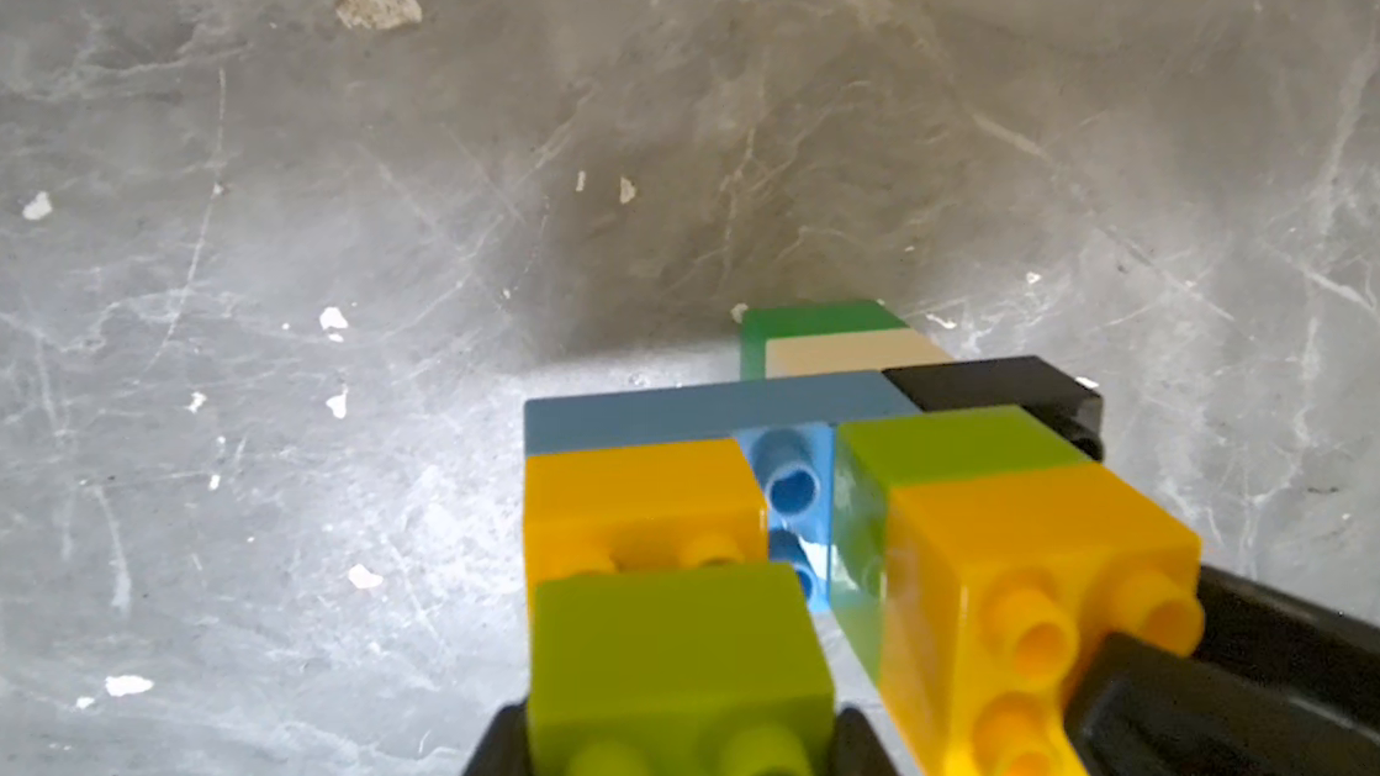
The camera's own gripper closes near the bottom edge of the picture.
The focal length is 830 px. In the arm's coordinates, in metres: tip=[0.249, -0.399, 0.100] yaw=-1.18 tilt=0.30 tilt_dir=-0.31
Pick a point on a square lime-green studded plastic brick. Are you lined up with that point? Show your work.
Square lime-green studded plastic brick: pixel (678, 681)
Where the gripper would land: (665, 761)
Error right in the image ≈ 0.000 m
Error up in the image ≈ 0.015 m
Image right, in the arm's axes = (cos(yaw), sin(yaw)) = (cos(-1.18), sin(-1.18)) = (0.381, -0.925)
Image up, in the arm's axes = (-sin(yaw), cos(yaw)) = (0.925, 0.381)
Move = error right × image right + error up × image up = 0.000 × (0.381, -0.925) + 0.015 × (0.925, 0.381) = (0.014, 0.006) m
Goal = tip + move = (0.249, -0.399) + (0.014, 0.006) = (0.263, -0.393) m
Length of the move = √(0.014² + 0.006²) = 0.015 m
Lined up (within 0.02 m)? 0.015 < 0.02, so yes
